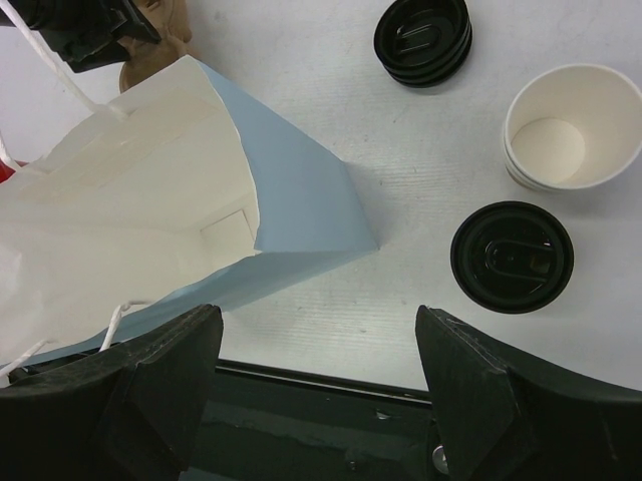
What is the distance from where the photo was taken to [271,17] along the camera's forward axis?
47.9cm

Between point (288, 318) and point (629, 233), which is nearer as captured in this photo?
point (629, 233)

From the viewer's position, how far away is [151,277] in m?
0.408

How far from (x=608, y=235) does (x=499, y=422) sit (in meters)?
0.372

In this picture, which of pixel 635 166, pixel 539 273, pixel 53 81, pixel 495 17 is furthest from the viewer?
pixel 53 81

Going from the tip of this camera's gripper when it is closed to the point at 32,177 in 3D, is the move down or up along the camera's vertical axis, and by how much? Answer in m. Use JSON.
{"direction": "up", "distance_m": 0.059}

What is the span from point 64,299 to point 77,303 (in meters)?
0.011

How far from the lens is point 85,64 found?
41.2 centimetres

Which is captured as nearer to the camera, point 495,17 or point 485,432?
point 485,432

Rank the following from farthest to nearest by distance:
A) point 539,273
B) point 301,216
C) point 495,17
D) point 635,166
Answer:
point 495,17 → point 635,166 → point 539,273 → point 301,216

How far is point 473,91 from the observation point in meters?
0.403

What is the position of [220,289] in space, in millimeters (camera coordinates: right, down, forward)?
(-59, 30, 236)

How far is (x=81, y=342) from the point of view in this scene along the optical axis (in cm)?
22.8

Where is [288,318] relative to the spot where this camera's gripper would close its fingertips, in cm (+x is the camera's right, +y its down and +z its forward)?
(-3.4, 7.6, 32.6)

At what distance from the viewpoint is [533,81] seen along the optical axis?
0.915 feet

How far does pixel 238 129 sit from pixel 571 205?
0.334 m

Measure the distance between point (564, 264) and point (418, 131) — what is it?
7.97 inches

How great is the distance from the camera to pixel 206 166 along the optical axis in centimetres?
32.9

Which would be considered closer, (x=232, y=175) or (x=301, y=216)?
(x=301, y=216)

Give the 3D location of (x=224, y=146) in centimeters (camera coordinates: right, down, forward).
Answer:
(-7.3, -7.2, 30.6)

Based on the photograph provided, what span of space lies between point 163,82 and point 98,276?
8.00 inches

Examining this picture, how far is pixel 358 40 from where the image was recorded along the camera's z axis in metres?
0.443

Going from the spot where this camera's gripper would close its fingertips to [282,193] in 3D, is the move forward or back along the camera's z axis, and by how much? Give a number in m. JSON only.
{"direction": "forward", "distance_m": 0.075}

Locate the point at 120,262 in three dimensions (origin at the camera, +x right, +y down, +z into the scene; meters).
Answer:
(-0.187, 0.021, 0.371)

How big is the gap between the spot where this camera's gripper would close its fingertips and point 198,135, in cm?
17.8

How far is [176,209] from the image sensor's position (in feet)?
1.310

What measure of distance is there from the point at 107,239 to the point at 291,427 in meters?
0.300
